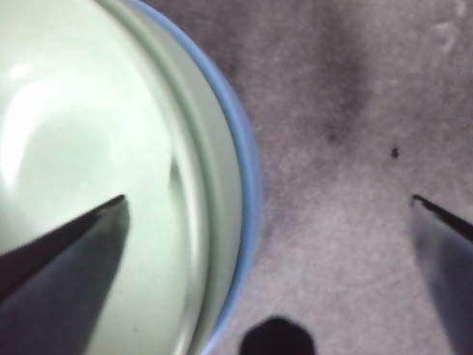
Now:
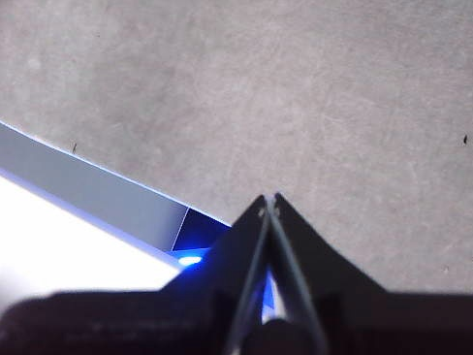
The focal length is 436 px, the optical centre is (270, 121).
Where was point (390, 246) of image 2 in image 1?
out of view
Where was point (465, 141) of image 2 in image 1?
out of view
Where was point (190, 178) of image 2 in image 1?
out of view
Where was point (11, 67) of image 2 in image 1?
out of view
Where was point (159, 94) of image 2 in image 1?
out of view
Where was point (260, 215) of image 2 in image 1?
on the gripper
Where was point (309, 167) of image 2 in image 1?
out of view
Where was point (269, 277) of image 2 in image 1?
on the gripper
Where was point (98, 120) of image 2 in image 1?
out of view
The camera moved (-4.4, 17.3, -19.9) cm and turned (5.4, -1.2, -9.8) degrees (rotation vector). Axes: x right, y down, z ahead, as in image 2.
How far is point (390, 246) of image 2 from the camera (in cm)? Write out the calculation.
In image 1: out of view, so can't triangulate
Estimated depth: about 32.9 cm
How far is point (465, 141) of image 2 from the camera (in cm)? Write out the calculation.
In image 1: out of view, so can't triangulate
Estimated depth: about 32.2 cm
